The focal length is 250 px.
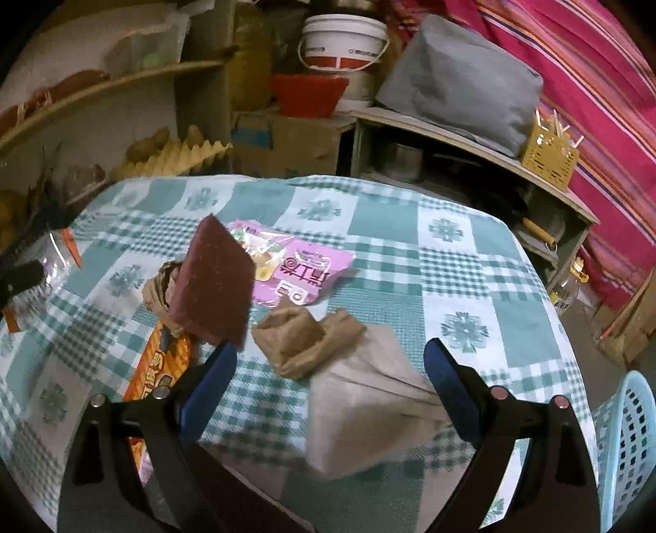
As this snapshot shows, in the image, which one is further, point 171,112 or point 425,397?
point 171,112

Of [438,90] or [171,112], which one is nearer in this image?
[438,90]

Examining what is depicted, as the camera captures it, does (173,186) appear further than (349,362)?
Yes

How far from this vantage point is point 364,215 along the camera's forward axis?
0.29 metres

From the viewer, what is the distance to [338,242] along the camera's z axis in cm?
25.6

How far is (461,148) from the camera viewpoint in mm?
496

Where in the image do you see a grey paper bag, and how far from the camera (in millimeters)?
[369,410], 119 millimeters

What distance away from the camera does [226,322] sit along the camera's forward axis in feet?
0.51

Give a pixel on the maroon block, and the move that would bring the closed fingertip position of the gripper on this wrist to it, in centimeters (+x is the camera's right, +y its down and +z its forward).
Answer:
[213, 283], offset (-7.6, -2.7, 2.3)

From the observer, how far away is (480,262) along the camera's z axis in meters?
0.25

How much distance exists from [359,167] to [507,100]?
1.592 feet

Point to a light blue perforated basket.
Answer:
(631,443)

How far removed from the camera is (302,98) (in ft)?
1.83

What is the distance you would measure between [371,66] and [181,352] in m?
0.92

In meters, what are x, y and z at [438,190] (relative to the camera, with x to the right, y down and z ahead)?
(0.344, -0.248, 0.716)

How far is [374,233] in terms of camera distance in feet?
0.89

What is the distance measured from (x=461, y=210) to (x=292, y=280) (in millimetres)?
268

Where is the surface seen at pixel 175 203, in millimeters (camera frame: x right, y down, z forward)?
(-207, -90, 289)

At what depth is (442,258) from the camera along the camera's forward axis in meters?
0.25

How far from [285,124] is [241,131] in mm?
151
